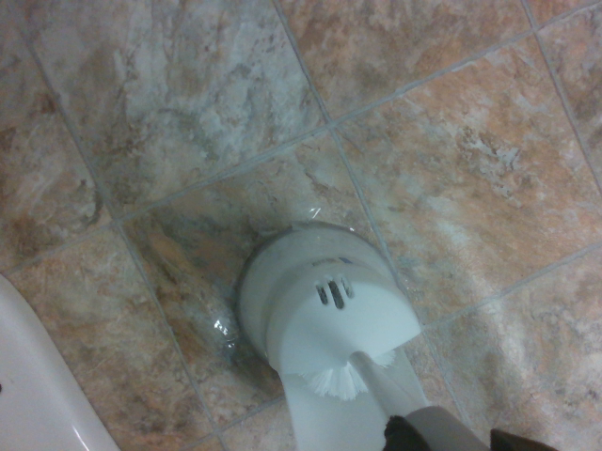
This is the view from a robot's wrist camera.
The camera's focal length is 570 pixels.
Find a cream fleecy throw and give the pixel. Not in this picture.
Where along the depth axis is pixel (423, 351), counting from the camera? 50.6cm.
